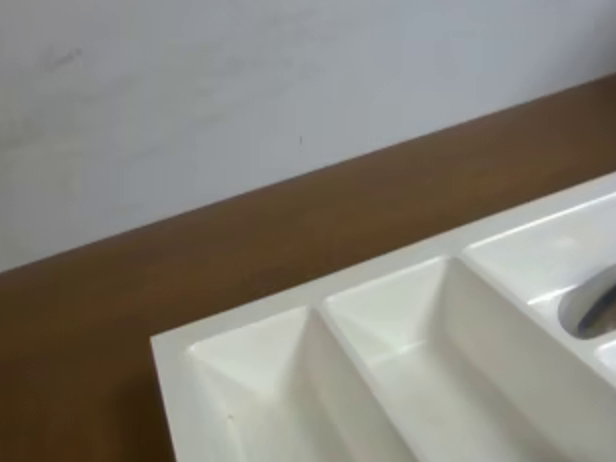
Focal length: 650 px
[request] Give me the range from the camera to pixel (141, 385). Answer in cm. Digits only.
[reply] 39.7
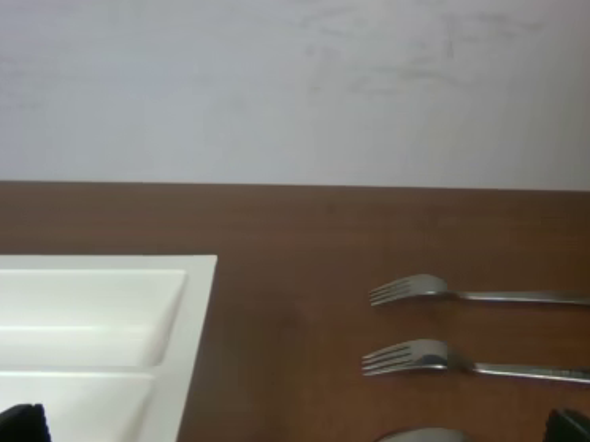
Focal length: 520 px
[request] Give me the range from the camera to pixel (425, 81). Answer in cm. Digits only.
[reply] 56.7
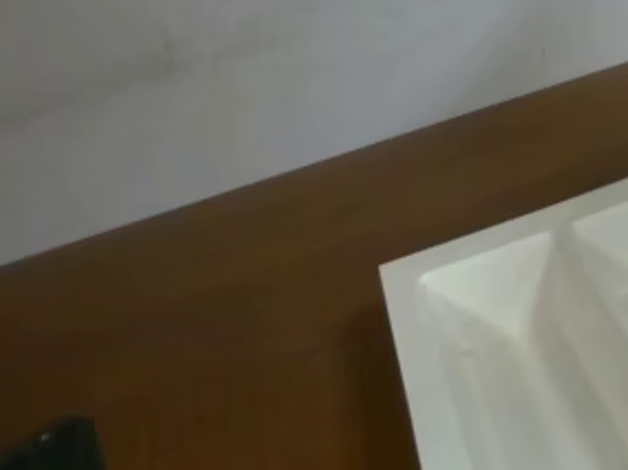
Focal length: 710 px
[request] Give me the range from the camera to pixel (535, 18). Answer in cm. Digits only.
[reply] 55.8
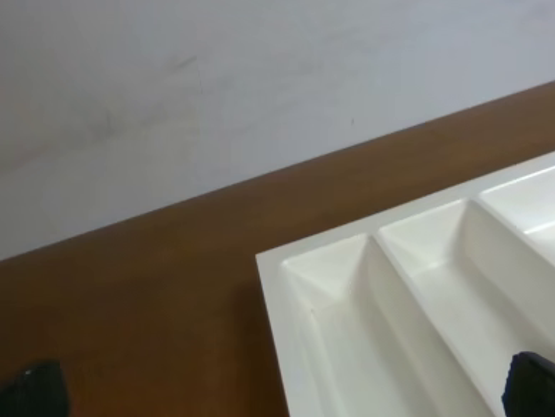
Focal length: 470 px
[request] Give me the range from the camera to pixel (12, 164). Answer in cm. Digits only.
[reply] 57.8
